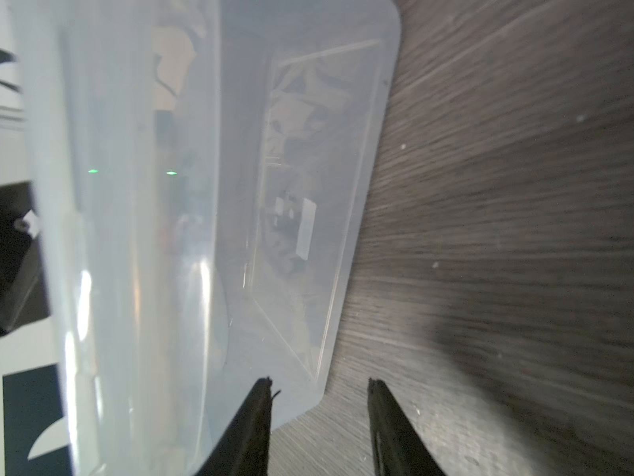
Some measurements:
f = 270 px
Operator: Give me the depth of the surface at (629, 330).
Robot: 60 mm
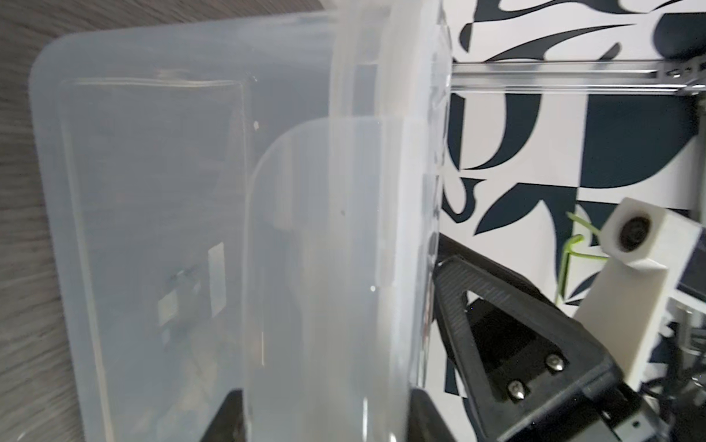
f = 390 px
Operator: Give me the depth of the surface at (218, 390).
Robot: 165 mm
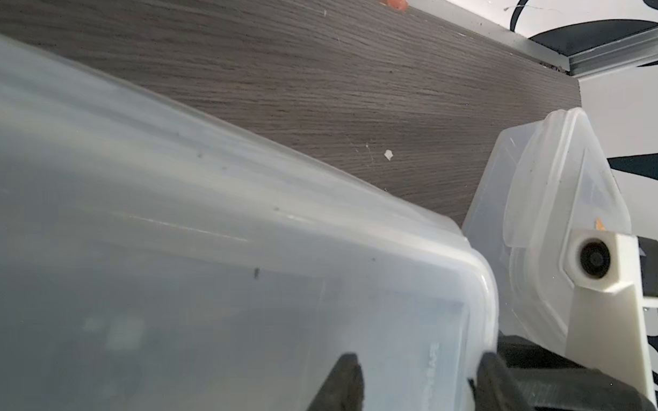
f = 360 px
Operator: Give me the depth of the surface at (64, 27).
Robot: 168 mm
